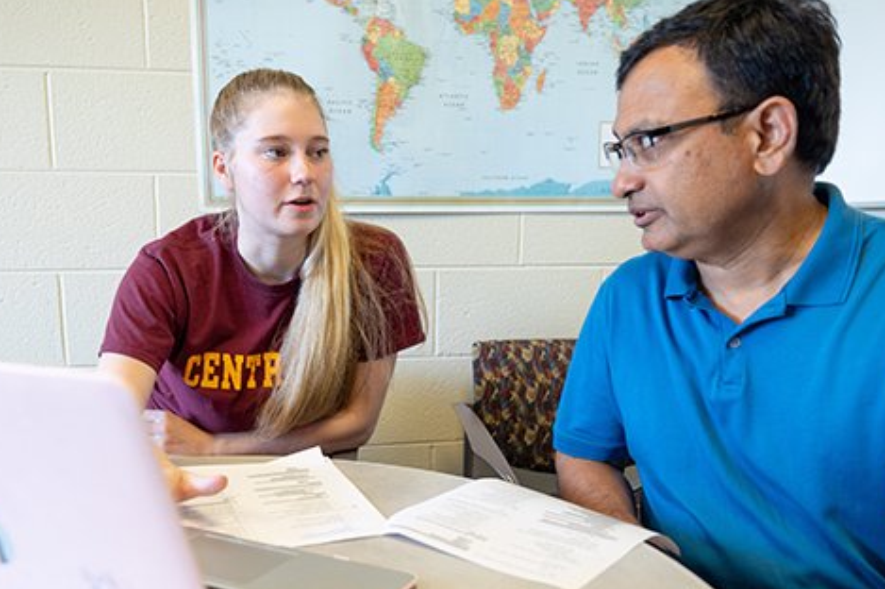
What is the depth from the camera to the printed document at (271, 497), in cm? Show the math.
Edge pixels: (182, 518), (363, 493)
True span across the view ≈ 22.1 cm
Span in pixels = √((363 − 182)² + (518 − 493)²) = 183 px
Focal length ≈ 830 px
Depth = focal length × true span / span in pixels = 830 × 22.1 / 183 = 100.2 cm
